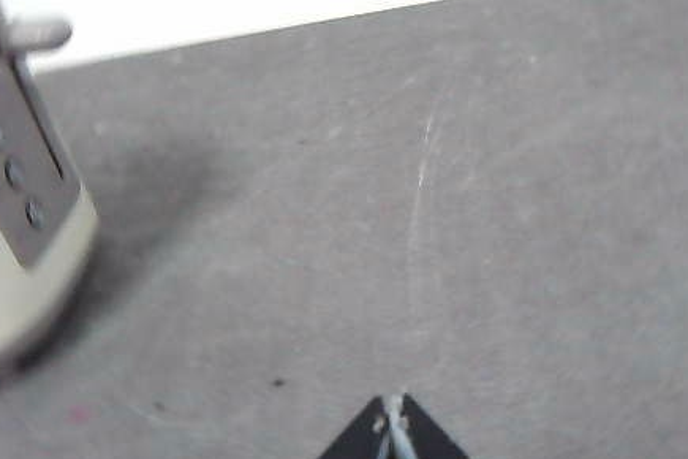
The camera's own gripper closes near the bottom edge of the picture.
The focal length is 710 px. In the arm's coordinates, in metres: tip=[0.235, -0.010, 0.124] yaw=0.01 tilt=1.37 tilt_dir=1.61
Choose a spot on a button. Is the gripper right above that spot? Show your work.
Button: at (38, 37)
Where the gripper would land: below the image
Error right in the image ≈ -0.159 m
Error up in the image ≈ 0.248 m
Image right, in the arm's axes = (cos(yaw), sin(yaw)) = (cos(0.01), sin(0.01)) = (1.000, 0.010)
Image up, in the arm's axes = (-sin(yaw), cos(yaw)) = (-0.010, 1.000)
Move = error right × image right + error up × image up = -0.159 × (1.000, 0.010) + 0.248 × (-0.010, 1.000) = (-0.161, 0.246) m
Goal = tip + move = (0.235, -0.010) + (-0.161, 0.246) = (0.074, 0.236) m
Distance to move = √((-0.161)² + 0.246²) = 0.294 m
Lined up (within 0.02 m)? 0.294 ≥ 0.02, so no
